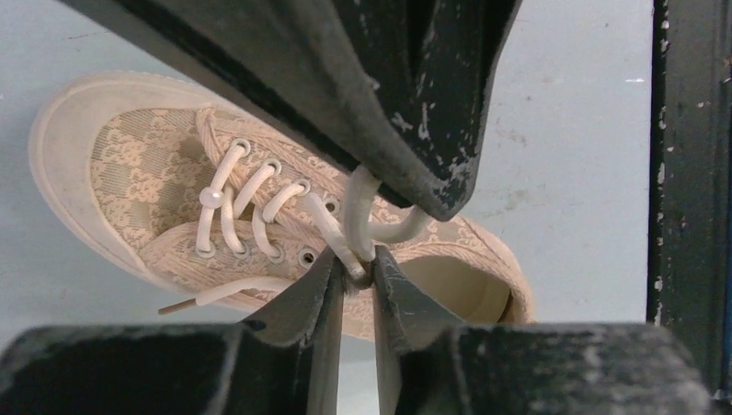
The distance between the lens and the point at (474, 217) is 25.1 cm.
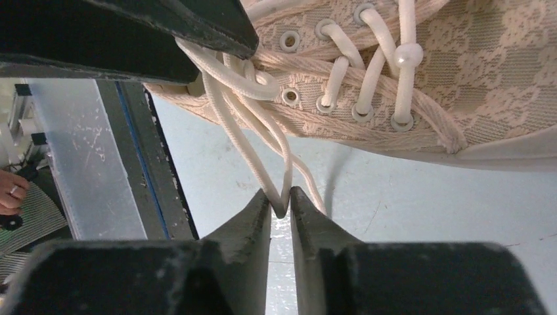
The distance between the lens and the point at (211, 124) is 26.8 cm.
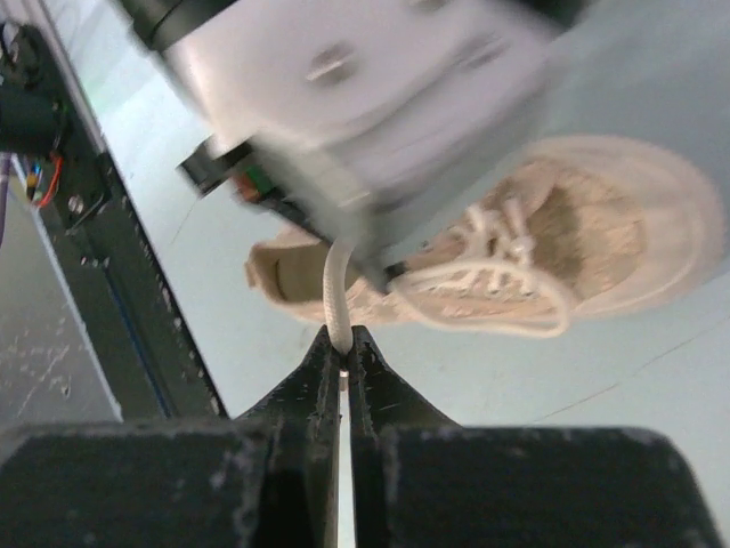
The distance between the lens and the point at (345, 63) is 7.0 cm.
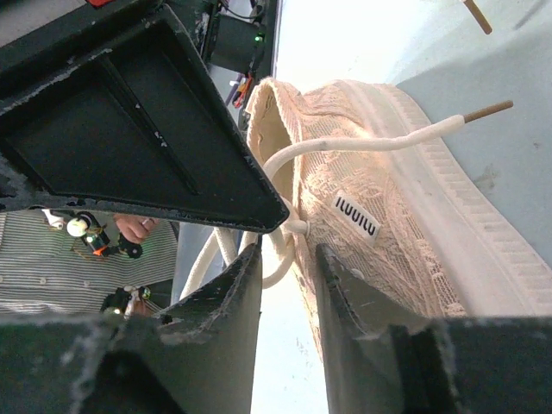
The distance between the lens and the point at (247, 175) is 13.3 cm.
